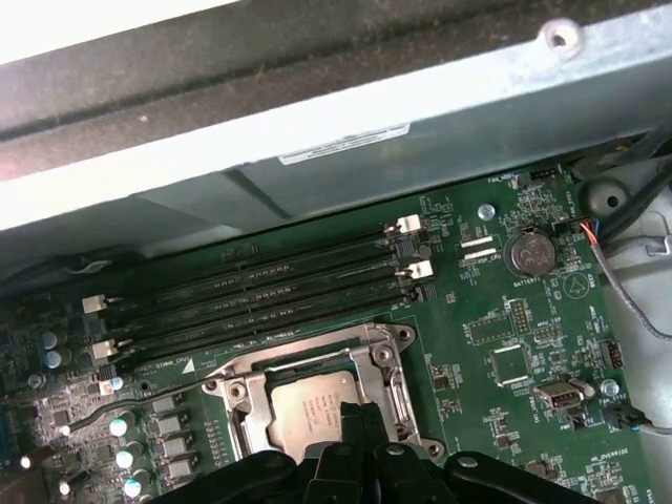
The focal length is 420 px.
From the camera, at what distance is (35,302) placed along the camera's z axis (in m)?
0.20

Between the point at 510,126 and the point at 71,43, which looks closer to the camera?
the point at 71,43

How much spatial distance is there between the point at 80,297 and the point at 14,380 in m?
0.05

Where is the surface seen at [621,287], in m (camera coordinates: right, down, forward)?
(0.121, 0.013, 0.174)

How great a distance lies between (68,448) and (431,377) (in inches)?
6.98

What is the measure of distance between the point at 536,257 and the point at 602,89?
10.3cm

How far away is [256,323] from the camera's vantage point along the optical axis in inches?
7.69

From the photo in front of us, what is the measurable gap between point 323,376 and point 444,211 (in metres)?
0.10

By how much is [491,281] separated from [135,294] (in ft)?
0.56

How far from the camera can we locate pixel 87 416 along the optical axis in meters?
0.20

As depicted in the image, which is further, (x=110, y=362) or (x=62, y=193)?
(x=110, y=362)

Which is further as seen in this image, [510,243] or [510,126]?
[510,243]

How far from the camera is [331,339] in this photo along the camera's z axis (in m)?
0.20

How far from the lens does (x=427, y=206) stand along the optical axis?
19.7 centimetres

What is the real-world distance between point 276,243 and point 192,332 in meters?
0.06

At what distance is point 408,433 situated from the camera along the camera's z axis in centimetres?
19.0

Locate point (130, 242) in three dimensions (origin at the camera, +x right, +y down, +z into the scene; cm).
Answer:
(-8.7, -0.6, 17.5)

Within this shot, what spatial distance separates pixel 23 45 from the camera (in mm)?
46

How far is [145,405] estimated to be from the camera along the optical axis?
19.7 cm

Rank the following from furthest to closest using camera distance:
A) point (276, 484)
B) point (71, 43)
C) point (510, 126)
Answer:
point (510, 126), point (276, 484), point (71, 43)

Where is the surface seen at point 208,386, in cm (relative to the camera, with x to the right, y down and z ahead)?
(-6.1, 6.2, 19.7)

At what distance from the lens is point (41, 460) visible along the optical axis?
7.60 inches

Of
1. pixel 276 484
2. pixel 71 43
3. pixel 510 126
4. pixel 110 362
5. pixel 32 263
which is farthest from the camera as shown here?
pixel 110 362
